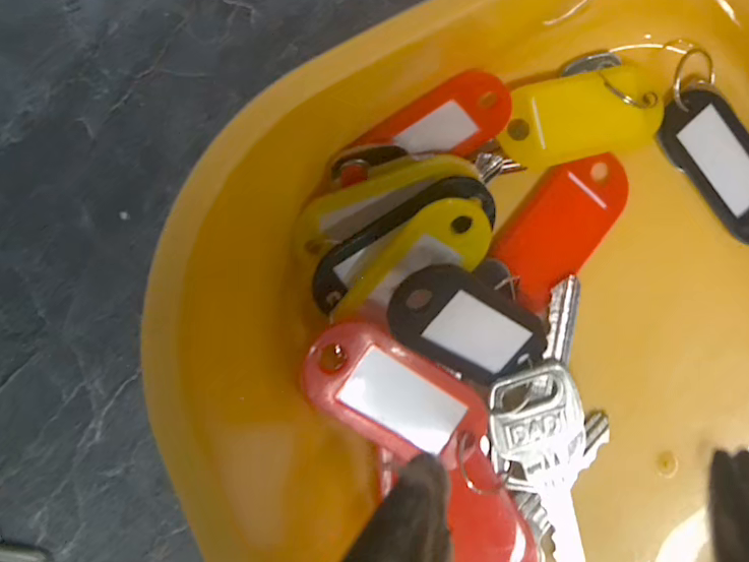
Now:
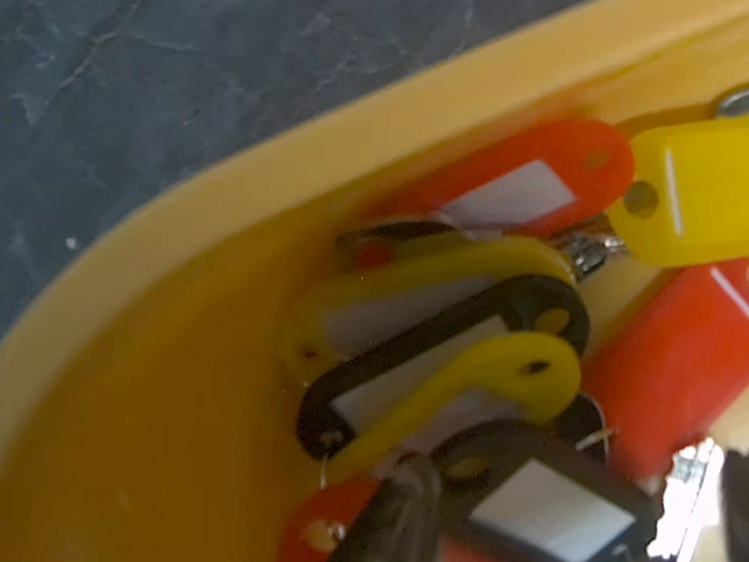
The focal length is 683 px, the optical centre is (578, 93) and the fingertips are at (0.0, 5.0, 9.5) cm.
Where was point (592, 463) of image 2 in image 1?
[503, 297]
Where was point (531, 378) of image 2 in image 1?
[459, 234]
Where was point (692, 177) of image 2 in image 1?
[549, 112]
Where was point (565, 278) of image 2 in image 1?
[477, 178]
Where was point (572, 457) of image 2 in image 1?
[490, 292]
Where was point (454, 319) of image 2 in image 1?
[407, 209]
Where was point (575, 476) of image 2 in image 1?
[491, 303]
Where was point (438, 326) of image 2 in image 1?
[397, 215]
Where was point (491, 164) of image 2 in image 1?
[422, 107]
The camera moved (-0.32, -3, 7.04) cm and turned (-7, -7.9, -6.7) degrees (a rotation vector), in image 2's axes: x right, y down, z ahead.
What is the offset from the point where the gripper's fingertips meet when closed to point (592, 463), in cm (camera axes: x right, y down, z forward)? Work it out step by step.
Match in image 1: (503, 297)
Lens distortion: small
Corrected for the turn = (503, 297) rotated by (7, 7.9, 6.7) degrees = (580, 203)
Disparity in y = 203 - 463 = -260 px
Pixels from centre = 203 - 93 = 110 px
Depth = (focal length * move down - pixels from centre * move ahead) / disparity = (683 * (-3) - 110 * 7.04) / (-260) = (-2049 - 774.4) / (-260) = -2823.4 / (-260) = 10.9 cm
Right of the camera: about 0.2 cm
Down from the camera: about 5.6 cm
Offset = (right, down, depth) - fingertips = (0.2, 5.6, 10.9) - (0.0, 5.0, 9.5) = (0.2, 0.6, 1.4) cm
Between the fingers? maybe
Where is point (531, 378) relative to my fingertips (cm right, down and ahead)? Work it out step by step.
Match in image 1: (459, 234)
Lens distortion: small
Corrected for the turn = (459, 234) rotated by (7, 7.9, 6.7) degrees = (545, 138)
Disparity in y = 138 - 378 = -240 px
Pixels from centre = 138 - 93 = 45 px
Depth = (focal length * move down - pixels from centre * move ahead) / disparity = (683 * (-3) - 45 * 7.04) / (-240) = (-2049 - 316.8) / (-240) = -2365.8 / (-240) = 9.9 cm
Right of the camera: about -0.7 cm
Down from the camera: about 3.9 cm
Offset = (right, down, depth) - fingertips = (-0.7, 3.9, 9.9) - (0.0, 5.0, 9.5) = (-0.7, -1.1, 0.4) cm
Between the fingers? maybe
